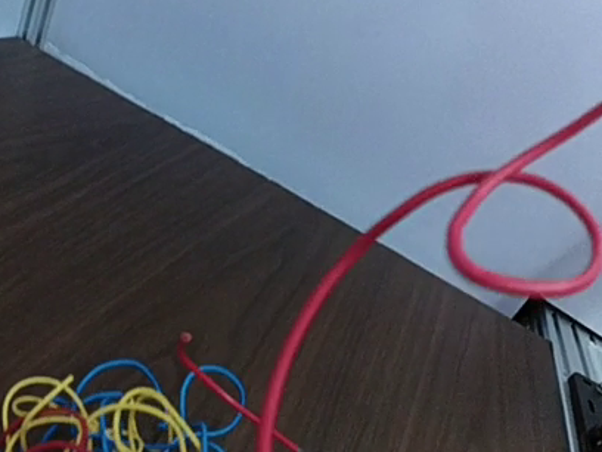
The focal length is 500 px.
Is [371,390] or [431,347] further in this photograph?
[431,347]

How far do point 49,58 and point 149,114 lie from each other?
15.7cm

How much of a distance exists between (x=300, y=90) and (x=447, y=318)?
0.27 meters

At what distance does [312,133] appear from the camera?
1.702ft

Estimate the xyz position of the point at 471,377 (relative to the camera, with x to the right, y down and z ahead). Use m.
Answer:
(0.127, 0.114, 0.347)

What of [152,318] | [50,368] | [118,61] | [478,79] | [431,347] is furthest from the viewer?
[118,61]

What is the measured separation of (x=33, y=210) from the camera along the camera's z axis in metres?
0.29

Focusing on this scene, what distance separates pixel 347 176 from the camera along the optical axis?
524 mm

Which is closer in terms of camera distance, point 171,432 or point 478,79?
point 171,432

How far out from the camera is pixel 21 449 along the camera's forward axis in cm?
15.5

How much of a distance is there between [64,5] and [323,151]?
394 mm

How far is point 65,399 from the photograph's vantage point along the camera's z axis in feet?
0.65

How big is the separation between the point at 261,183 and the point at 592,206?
337 millimetres

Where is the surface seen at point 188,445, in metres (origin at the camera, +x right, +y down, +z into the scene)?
(-0.052, 0.101, 0.211)

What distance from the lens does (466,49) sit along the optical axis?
1.436ft

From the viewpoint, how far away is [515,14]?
0.41 metres

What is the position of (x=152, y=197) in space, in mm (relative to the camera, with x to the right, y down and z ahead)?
(-113, -22, 368)

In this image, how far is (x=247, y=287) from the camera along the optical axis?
12.97 inches

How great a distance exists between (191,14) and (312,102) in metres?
0.17

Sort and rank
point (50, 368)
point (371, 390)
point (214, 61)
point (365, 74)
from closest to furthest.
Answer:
point (50, 368), point (371, 390), point (365, 74), point (214, 61)

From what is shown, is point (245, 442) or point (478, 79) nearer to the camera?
point (245, 442)

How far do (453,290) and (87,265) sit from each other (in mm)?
326

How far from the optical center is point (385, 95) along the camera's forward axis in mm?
479
